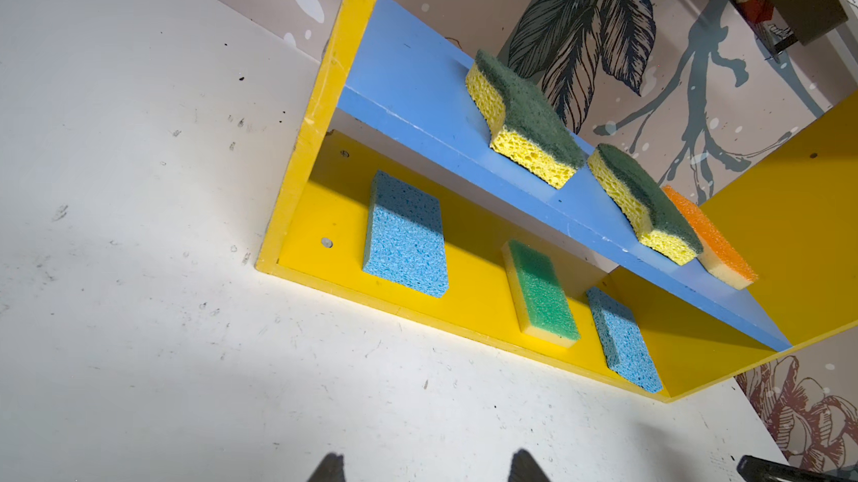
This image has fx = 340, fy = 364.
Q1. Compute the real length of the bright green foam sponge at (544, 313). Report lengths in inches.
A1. That's around 4.7 in.

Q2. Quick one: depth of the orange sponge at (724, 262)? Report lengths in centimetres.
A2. It's about 33.3 cm away.

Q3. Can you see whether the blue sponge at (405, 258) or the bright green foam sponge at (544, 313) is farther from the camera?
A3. That would be the bright green foam sponge.

